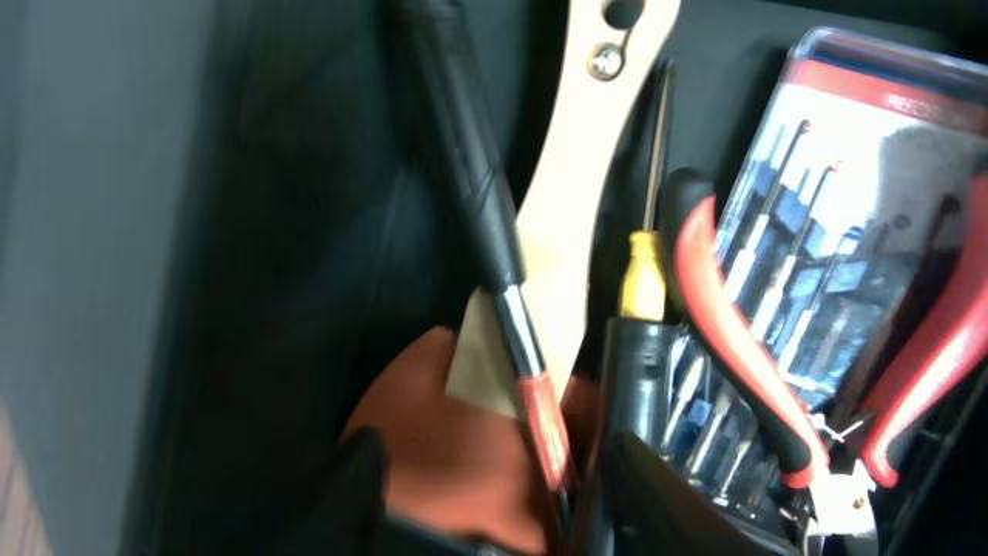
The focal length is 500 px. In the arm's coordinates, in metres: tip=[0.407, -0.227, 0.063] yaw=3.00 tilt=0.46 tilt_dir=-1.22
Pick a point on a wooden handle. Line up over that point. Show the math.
Wooden handle: pixel (595, 101)
Going straight down, the gripper lands at: (532, 389)
Error right in the picture ≈ 0.016 m
Error up in the picture ≈ 0.079 m
Picture right, in the arm's axes = (cos(yaw), sin(yaw)) = (cos(3.00), sin(3.00)) = (-0.990, 0.141)
Picture up, in the arm's axes = (-sin(yaw), cos(yaw)) = (-0.141, -0.990)
Move = error right × picture right + error up × picture up = 0.016 × (-0.990, 0.141) + 0.079 × (-0.141, -0.990) = (-0.027, -0.076) m
Goal = tip + move = (0.407, -0.227) + (-0.027, -0.076) = (0.380, -0.303) m
Length of the move = √((-0.027)² + (-0.076)²) = 0.081 m
Lined up already (within 0.02 m)? 0.081 ≥ 0.02, so no
